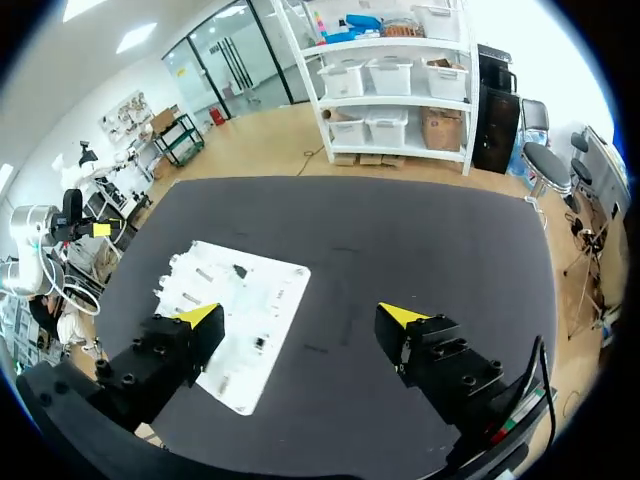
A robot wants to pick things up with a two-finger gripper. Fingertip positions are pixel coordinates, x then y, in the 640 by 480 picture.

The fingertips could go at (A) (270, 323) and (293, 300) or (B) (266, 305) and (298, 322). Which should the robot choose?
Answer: B

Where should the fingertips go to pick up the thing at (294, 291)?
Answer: [[265, 304], [302, 319]]

